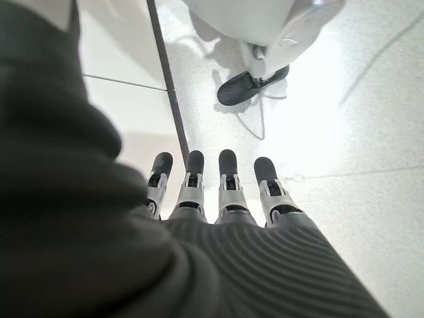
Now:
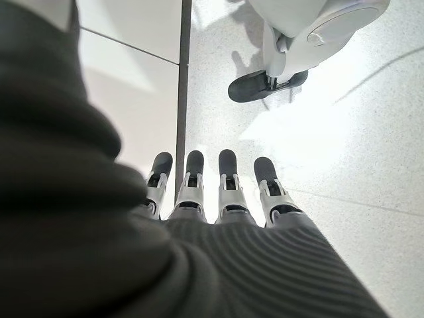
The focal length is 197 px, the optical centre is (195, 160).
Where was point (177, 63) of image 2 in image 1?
[165, 89]
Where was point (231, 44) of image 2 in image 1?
[209, 62]
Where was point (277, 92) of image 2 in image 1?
[265, 88]
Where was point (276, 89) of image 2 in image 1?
[263, 85]
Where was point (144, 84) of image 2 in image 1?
[140, 113]
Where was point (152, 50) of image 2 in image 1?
[139, 81]
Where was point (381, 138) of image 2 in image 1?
[378, 101]
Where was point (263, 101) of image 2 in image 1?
[253, 99]
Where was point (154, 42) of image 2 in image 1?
[140, 75]
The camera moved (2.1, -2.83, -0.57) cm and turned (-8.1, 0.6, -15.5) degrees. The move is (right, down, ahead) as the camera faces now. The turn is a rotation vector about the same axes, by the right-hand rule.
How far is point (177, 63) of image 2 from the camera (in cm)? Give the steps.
Match in image 1: (165, 89)
Lens distortion: small
Without the rotation = (165, 89) rotated by (8.1, -0.6, 15.5) degrees = (186, 50)
Shift in y = 50 - 63 = -13 px
Pixels from centre = 50 - 160 = -110 px
Depth = (focal length * move down - pixels from centre * move ahead) / shift = (197 * (-2.83) - (-110) * (-0.57)) / (-13) = (-557.51 - 62.7) / (-13) = -620.21 / (-13) = 47.7 cm
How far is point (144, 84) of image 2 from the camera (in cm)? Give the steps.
Match in image 1: (140, 113)
Lens distortion: small
Without the rotation = (140, 113) rotated by (8.1, -0.6, 15.5) degrees = (154, 68)
Shift in y = 68 - 84 = -16 px
Pixels from centre = 68 - 160 = -92 px
Depth = (focal length * move down - pixels from centre * move ahead) / shift = (197 * (-2.83) - (-92) * (-0.57)) / (-16) = (-557.51 - 52.44) / (-16) = -609.95 / (-16) = 38.1 cm
